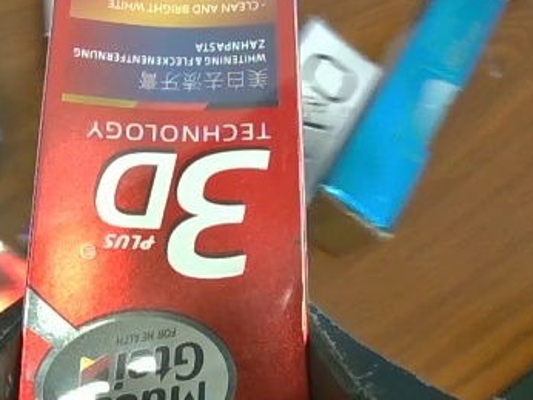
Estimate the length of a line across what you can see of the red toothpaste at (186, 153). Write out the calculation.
Actual size ≈ 5.5 cm
Opposite edges: (39, 153), (301, 153)
Size in the image = 301 - 39 = 262 px
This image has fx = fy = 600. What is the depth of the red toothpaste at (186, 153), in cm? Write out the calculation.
Distance = focal length · actual size / size in the image = 600 · 5.5 / 262 = 12.6 cm
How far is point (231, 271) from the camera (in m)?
0.120
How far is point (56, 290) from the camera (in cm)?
11.8
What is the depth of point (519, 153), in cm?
39.7
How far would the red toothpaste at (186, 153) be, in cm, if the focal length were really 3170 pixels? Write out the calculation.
Distance = focal length · actual size / size in the image = 3170 · 5.5 / 262 = 66.5 cm
